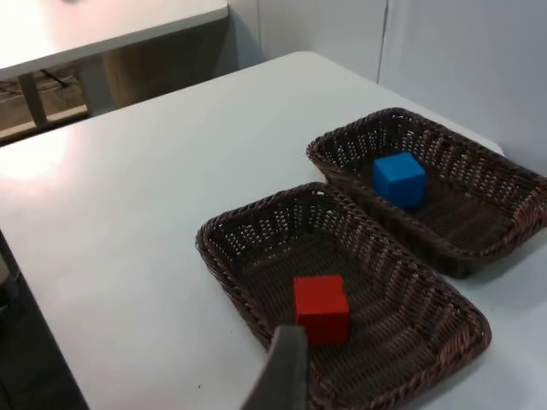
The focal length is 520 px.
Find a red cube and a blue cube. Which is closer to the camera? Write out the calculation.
Red cube: at (322, 308), depth ≈ 50.3 cm
Blue cube: at (399, 179), depth ≈ 65.0 cm
Depths: 50.3 < 65.0
Answer: red cube
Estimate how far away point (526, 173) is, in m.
0.649
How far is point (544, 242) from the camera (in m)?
0.657
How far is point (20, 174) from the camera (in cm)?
79.2
